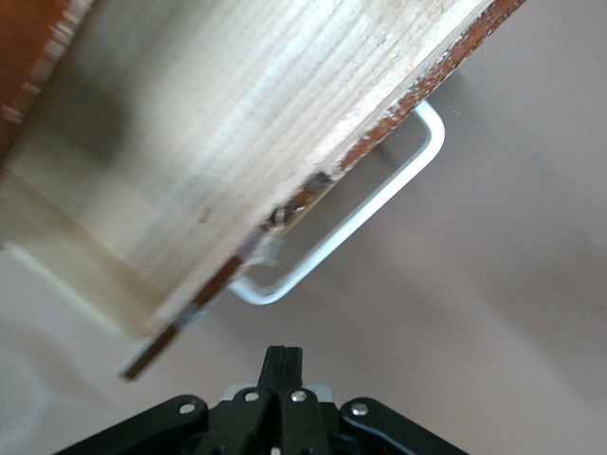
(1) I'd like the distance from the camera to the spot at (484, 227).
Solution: 0.362 m
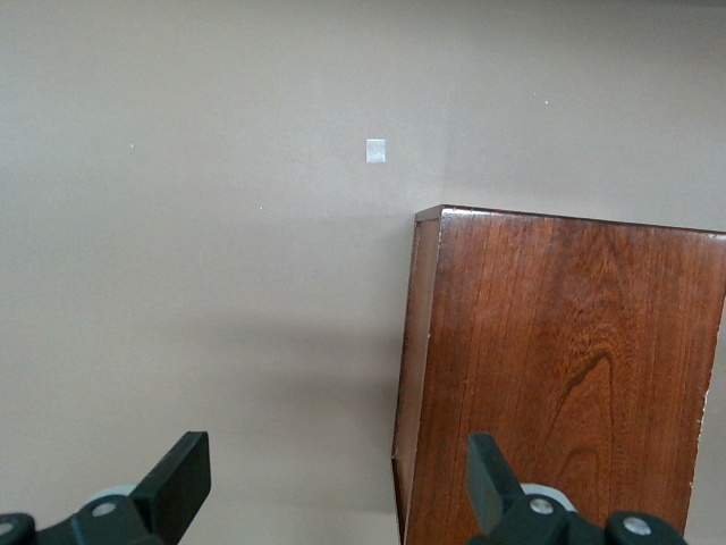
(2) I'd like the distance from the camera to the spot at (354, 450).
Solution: 0.608 m
